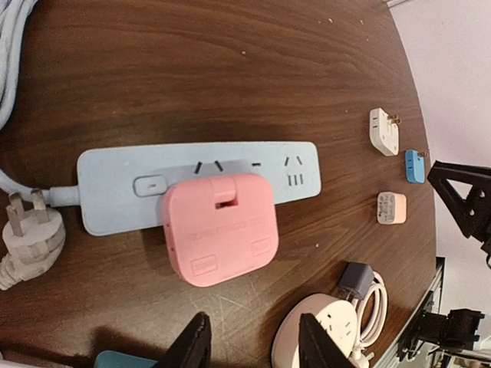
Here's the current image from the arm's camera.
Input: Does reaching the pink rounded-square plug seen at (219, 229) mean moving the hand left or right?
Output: Left.
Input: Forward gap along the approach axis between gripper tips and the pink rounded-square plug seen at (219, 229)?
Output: 49 mm.
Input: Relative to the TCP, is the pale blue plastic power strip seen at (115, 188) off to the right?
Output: No.
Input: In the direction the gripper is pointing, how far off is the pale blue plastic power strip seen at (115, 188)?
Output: 44 mm.
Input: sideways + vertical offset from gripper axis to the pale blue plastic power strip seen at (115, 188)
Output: 70 mm left; 40 mm up.
